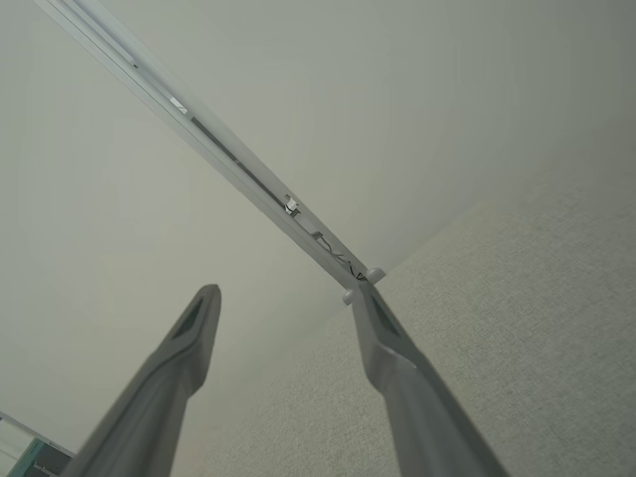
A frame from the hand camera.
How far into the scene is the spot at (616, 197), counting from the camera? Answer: approximately 0.285 m
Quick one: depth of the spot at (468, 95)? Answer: approximately 0.651 m
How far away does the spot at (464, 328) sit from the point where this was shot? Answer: approximately 0.285 m
